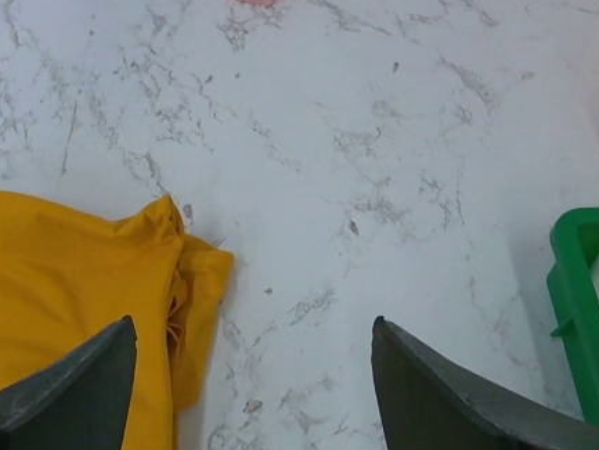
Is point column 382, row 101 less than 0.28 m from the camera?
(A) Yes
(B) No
(B)

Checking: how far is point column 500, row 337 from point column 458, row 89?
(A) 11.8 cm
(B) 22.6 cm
(B)

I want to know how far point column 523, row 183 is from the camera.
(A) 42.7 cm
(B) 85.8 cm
(A)

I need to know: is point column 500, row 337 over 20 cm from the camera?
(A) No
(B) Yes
(B)

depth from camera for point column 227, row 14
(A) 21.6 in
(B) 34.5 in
(A)

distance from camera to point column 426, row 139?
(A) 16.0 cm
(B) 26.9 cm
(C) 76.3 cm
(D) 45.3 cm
(D)

